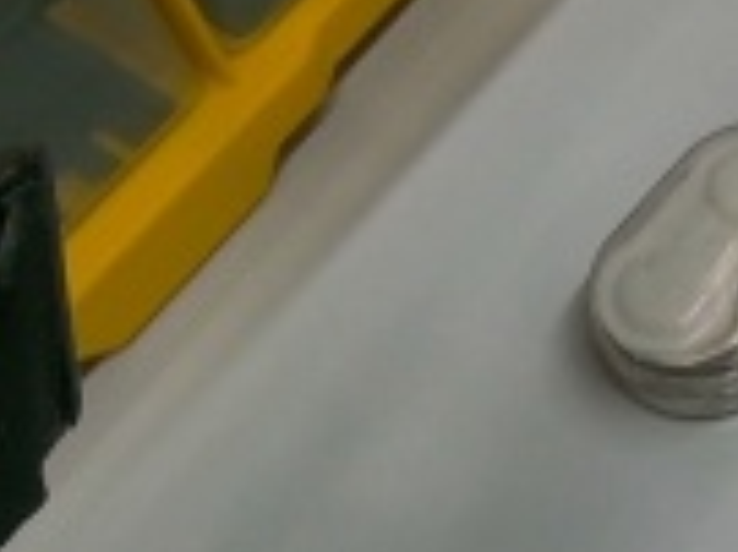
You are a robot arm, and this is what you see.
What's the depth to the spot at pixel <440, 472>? About 0.235 m
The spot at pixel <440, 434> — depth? About 0.239 m
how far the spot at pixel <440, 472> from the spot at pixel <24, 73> About 0.111 m
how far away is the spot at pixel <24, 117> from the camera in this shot About 0.241 m
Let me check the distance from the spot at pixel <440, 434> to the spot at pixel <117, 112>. About 0.095 m
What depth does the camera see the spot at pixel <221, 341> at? About 0.266 m
